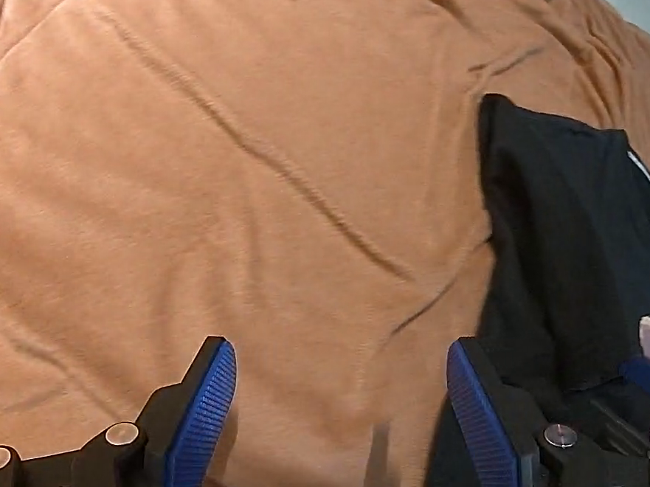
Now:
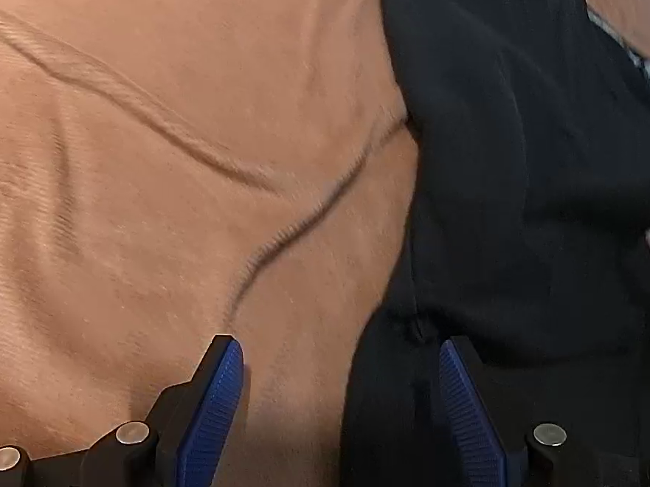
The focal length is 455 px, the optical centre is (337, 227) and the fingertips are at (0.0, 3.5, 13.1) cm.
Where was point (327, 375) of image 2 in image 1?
[425, 414]
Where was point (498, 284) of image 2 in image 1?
[537, 367]
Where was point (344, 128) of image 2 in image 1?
[450, 238]
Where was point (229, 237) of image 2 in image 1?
[374, 308]
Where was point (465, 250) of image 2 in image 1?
[519, 340]
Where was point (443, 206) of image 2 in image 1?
[507, 306]
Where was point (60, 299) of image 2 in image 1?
[249, 335]
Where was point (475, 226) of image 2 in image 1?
[527, 324]
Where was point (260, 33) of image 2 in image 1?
[395, 144]
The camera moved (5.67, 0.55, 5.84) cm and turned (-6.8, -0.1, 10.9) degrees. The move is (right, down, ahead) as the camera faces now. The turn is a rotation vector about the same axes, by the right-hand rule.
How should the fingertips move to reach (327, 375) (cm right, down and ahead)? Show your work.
Match in image 1: (425, 414)
Lens distortion: too large to triangulate
Estimated depth ≈ 14.0 cm
Right of the camera = (x - centre x) × depth / focal length = (327 - 337) × 14.0 / 455 = -0.3 cm
Down from the camera = (y - centre y) × depth / focal length = (375 - 227) × 14.0 / 455 = 4.6 cm
Offset = (right, down, depth) - fingertips = (-0.3, 4.6, 14.0) - (0.0, 3.5, 13.1) = (-0.3, 1.1, 0.9) cm
Would the fingertips close on that exact spot? maybe
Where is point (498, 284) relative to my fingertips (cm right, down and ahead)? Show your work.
Match in image 1: (537, 367)
Lens distortion: too large to triangulate
Estimated depth ≈ 16.6 cm
Right of the camera ≈ 6.2 cm
Down from the camera ≈ 2.2 cm
Offset = (right, down, depth) - fingertips = (6.2, 2.2, 16.6) - (0.0, 3.5, 13.1) = (6.2, -1.3, 3.5) cm
Would the fingertips close on that exact spot? no
